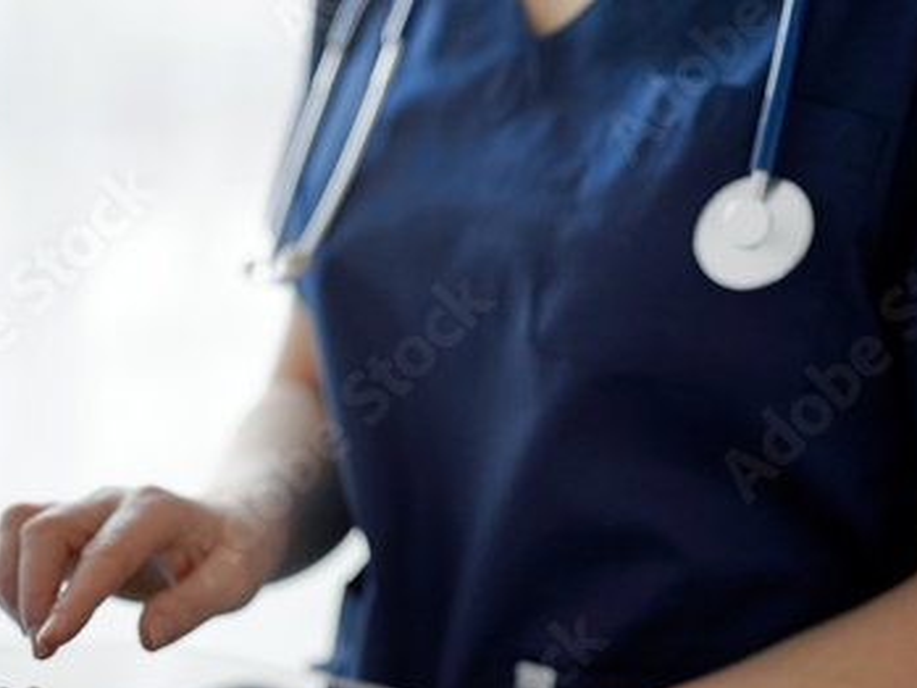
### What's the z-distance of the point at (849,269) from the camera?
72.3 cm

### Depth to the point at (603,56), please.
80.1 cm

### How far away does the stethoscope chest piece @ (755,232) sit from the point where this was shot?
72.2 cm

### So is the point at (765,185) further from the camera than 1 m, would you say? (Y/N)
N

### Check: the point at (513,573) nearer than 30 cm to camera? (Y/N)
N

